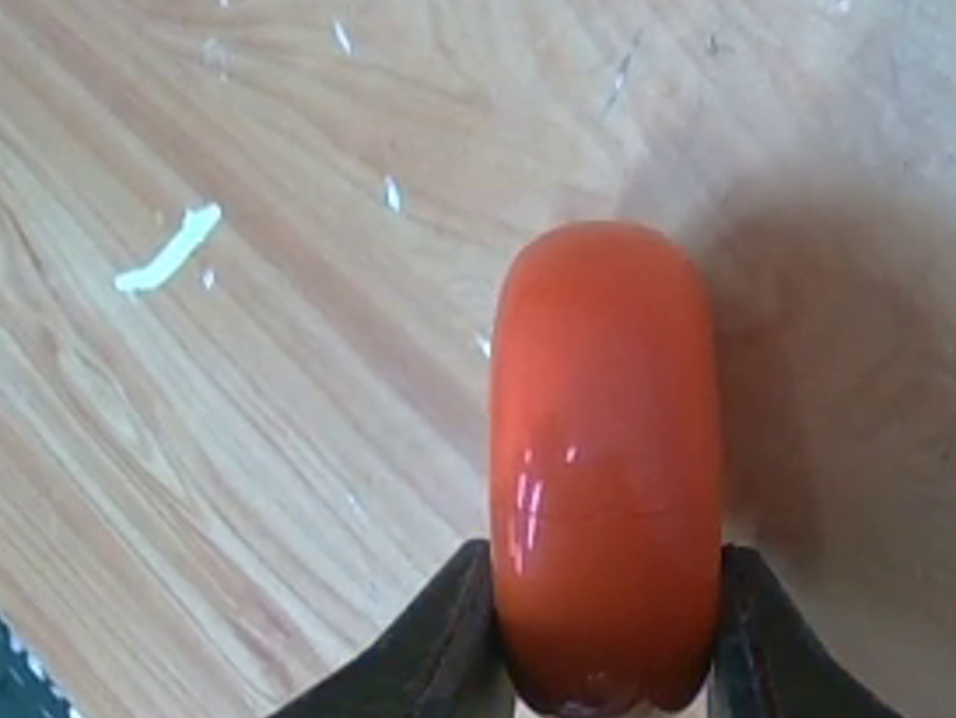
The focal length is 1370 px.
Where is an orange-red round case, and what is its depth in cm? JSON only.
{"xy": [604, 467], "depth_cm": 11.2}
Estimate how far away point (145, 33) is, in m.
0.201
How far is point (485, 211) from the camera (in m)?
0.168
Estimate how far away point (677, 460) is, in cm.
11.4
